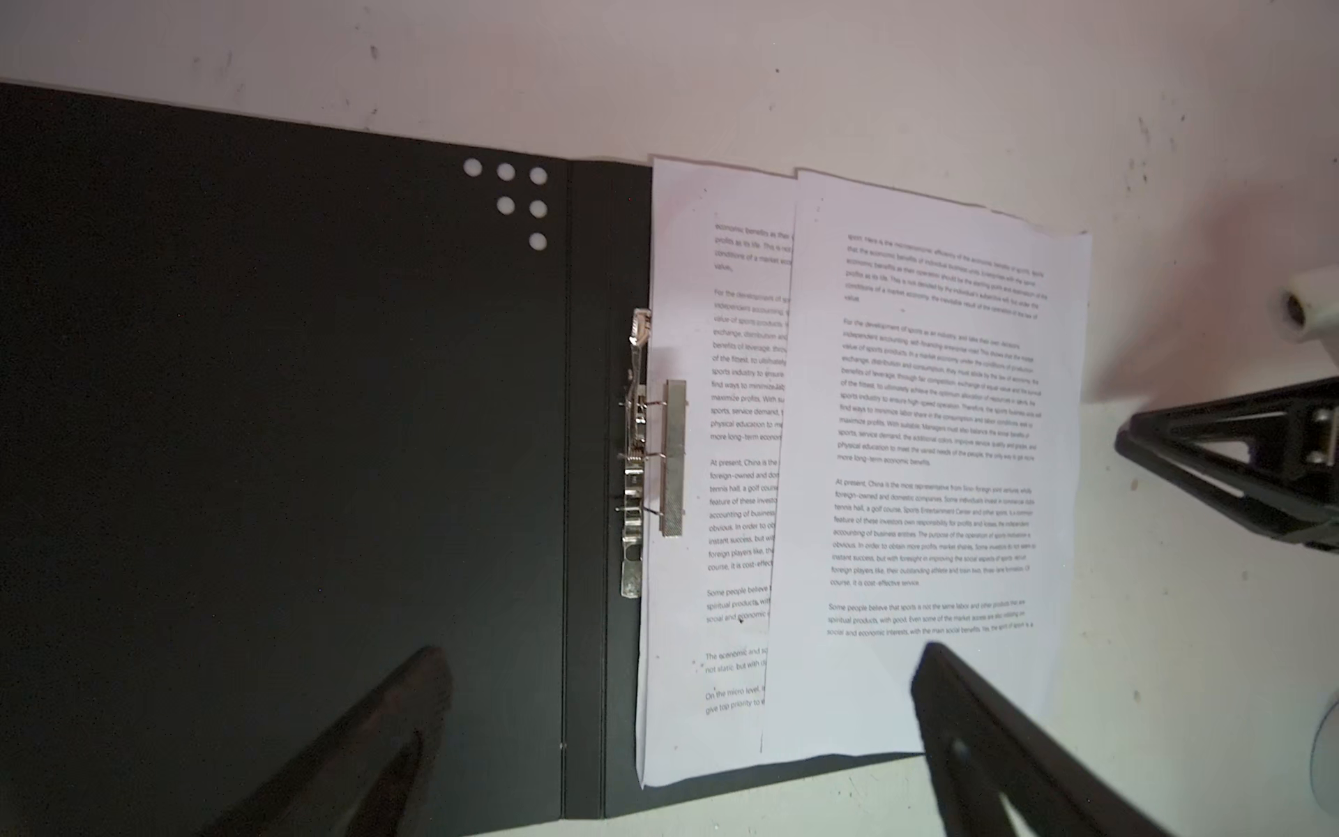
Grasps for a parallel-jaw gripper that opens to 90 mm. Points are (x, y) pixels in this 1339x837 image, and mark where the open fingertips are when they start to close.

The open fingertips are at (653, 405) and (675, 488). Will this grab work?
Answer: No

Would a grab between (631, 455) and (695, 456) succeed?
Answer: Yes

